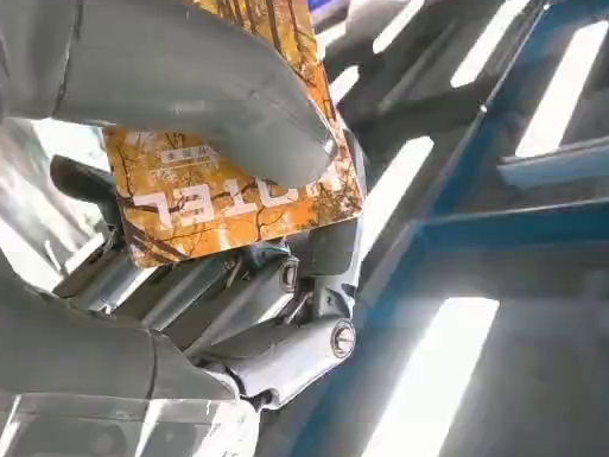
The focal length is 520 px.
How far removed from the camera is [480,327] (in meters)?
1.905

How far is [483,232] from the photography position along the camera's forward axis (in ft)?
7.699

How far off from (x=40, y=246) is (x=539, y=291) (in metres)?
2.623

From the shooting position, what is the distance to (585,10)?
11.437 feet

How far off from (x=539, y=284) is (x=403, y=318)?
662 mm

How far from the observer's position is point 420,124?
155.60 inches

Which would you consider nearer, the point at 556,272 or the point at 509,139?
the point at 556,272

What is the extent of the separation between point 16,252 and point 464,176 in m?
2.501

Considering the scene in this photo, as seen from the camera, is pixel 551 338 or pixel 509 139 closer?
pixel 551 338

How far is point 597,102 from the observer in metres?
2.864

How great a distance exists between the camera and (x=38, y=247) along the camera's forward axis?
9.611 feet

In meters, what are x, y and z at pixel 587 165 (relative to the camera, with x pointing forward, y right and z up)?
(2.256, 1.269, 0.283)

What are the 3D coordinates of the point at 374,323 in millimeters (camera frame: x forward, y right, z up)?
(2484, 340, -458)

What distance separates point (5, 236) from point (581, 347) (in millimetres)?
2820

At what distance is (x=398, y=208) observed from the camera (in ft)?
10.083

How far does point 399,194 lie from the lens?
311.2cm
